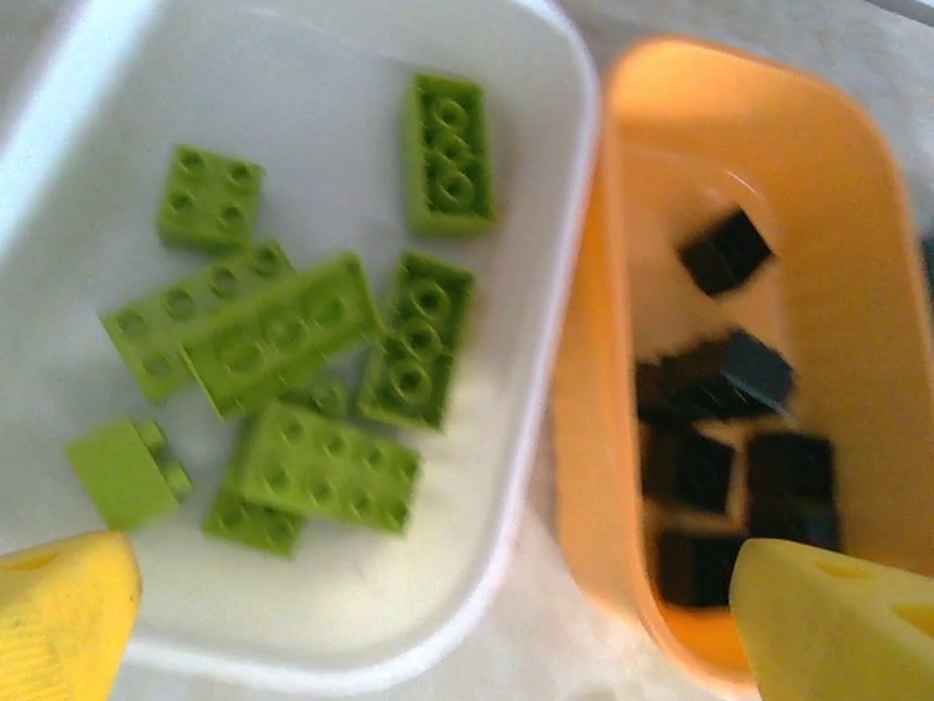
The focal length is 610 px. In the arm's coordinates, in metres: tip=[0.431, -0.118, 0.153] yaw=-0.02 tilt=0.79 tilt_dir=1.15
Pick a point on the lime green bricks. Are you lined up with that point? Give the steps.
Lime green bricks: at (309, 388)
Spot straight below the gripper: (301, 533)
Error right in the image ≈ 0.000 m
Error up in the image ≈ 0.049 m
Image right, in the arm's axes = (cos(yaw), sin(yaw)) = (cos(-0.02), sin(-0.02)) = (1.000, -0.020)
Image up, in the arm's axes = (-sin(yaw), cos(yaw)) = (0.020, 1.000)
Move = error right × image right + error up × image up = 0.000 × (1.000, -0.020) + 0.049 × (0.020, 1.000) = (0.001, 0.049) m
Goal = tip + move = (0.431, -0.118) + (0.001, 0.049) = (0.432, -0.069) m
Distance to move = √(0.001² + 0.049²) = 0.049 m
Lined up (within 0.02 m)? 0.049 ≥ 0.02, so no
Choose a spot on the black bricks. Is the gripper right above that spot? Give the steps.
Black bricks: at (712, 379)
Spot straight below the gripper: (301, 533)
Error right in the image ≈ 0.139 m
Error up in the image ≈ 0.055 m
Image right, in the arm's axes = (cos(yaw), sin(yaw)) = (cos(-0.02), sin(-0.02)) = (1.000, -0.020)
Image up, in the arm's axes = (-sin(yaw), cos(yaw)) = (0.020, 1.000)
Move = error right × image right + error up × image up = 0.139 × (1.000, -0.020) + 0.055 × (0.020, 1.000) = (0.140, 0.052) m
Goal = tip + move = (0.431, -0.118) + (0.140, 0.052) = (0.571, -0.066) m
Distance to move = √(0.140² + 0.052²) = 0.149 m
Lined up (within 0.02 m)? 0.149 ≥ 0.02, so no
